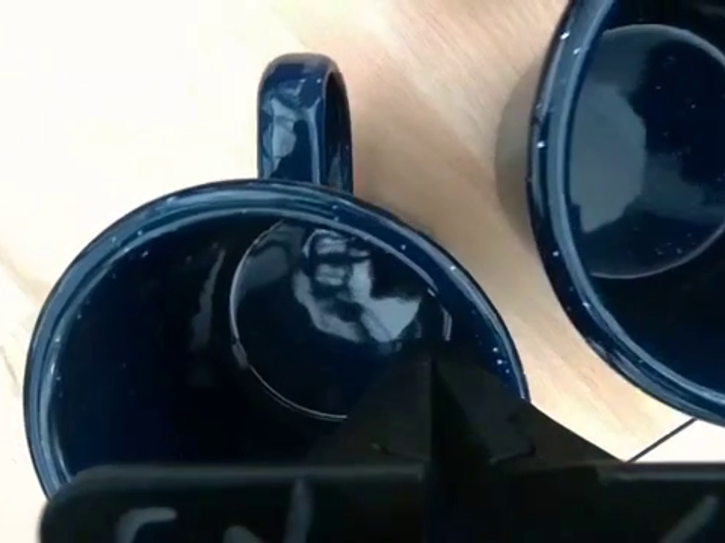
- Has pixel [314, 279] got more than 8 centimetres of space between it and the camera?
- yep
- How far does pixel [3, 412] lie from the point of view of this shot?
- 26.4 centimetres
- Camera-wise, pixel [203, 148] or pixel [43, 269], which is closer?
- pixel [203, 148]
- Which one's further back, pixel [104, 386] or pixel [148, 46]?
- pixel [148, 46]
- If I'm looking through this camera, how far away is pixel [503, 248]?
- 17.1 centimetres
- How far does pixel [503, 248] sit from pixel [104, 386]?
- 12.8 centimetres
